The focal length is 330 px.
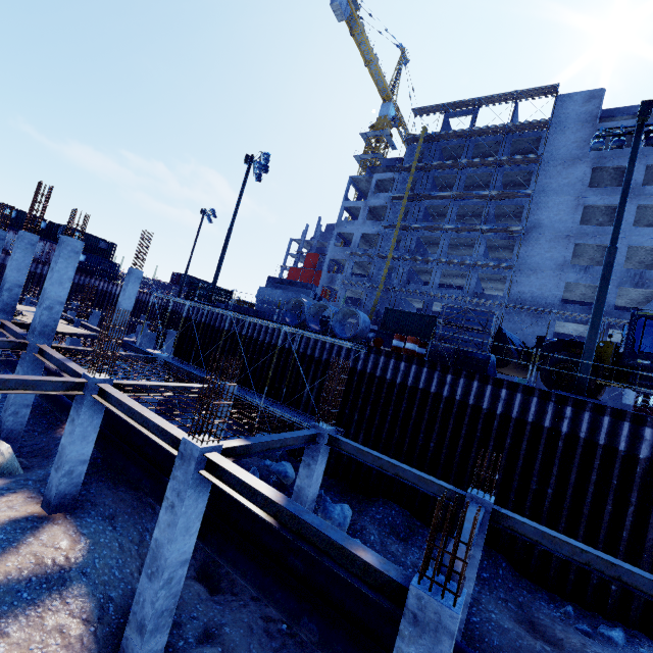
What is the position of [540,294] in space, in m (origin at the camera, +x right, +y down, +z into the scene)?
(21.54, -3.24, 32.91)

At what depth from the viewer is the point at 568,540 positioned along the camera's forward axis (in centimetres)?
742

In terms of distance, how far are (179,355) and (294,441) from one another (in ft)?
51.6

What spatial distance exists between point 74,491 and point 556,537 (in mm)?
12680

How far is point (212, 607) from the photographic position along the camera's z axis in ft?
28.9

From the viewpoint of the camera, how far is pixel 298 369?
17.2 meters

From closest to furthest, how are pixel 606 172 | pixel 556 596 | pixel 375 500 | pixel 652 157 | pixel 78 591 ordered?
pixel 78 591, pixel 556 596, pixel 375 500, pixel 652 157, pixel 606 172

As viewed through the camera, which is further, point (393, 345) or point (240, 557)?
point (393, 345)

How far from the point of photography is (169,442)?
7449 millimetres

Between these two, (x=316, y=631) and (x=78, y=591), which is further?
(x=78, y=591)

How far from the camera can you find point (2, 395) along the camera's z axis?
57.4 ft

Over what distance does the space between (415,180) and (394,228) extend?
26.9ft

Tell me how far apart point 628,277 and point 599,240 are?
14.0ft

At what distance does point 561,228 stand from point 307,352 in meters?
31.6

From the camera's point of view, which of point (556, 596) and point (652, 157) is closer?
point (556, 596)

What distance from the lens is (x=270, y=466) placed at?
14.3 meters

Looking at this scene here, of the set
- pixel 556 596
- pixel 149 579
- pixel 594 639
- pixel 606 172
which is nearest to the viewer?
pixel 149 579

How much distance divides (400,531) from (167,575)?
871 cm

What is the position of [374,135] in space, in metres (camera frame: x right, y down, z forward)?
(8.95, -35.32, 60.28)

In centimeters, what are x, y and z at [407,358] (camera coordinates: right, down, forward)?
(358, 142, 1440)

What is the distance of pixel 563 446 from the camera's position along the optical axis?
11078 mm

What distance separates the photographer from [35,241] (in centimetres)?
1525

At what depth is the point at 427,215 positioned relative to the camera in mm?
43375
